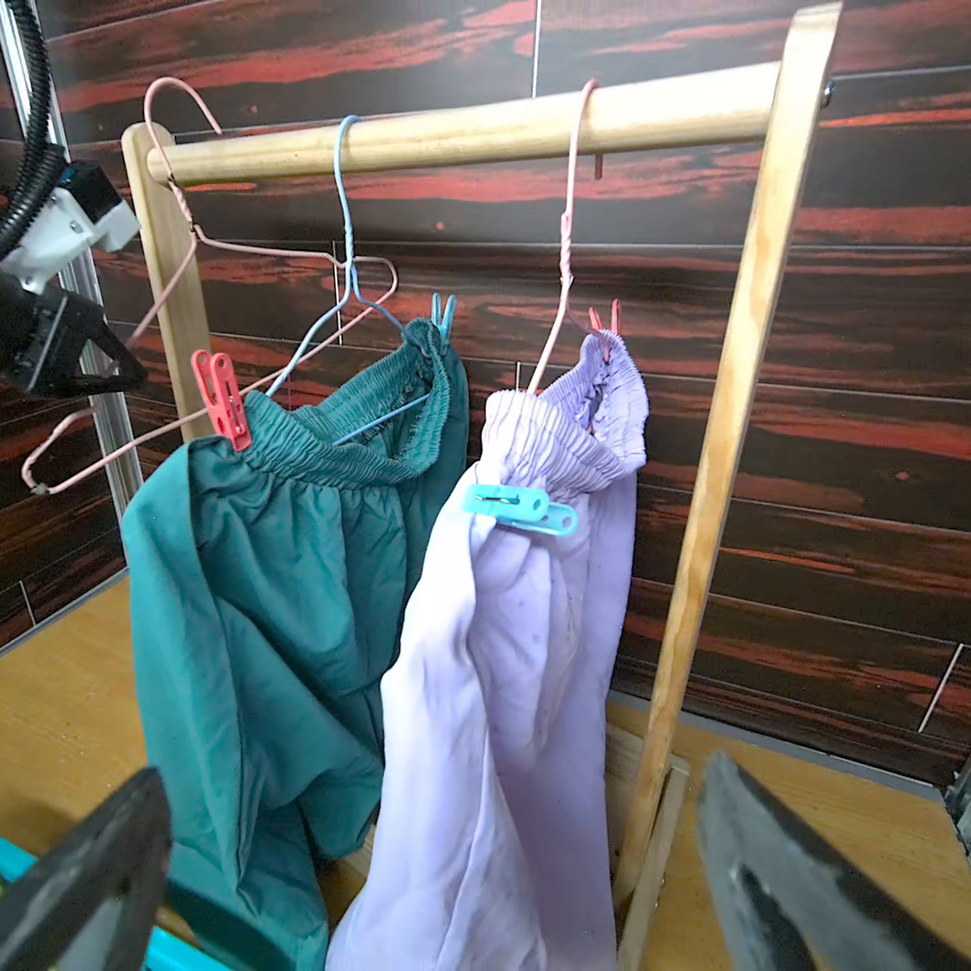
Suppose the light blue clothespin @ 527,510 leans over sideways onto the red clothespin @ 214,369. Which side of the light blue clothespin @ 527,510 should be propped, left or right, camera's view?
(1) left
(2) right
(1)
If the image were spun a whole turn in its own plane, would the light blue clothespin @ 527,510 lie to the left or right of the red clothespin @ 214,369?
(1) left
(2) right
(2)
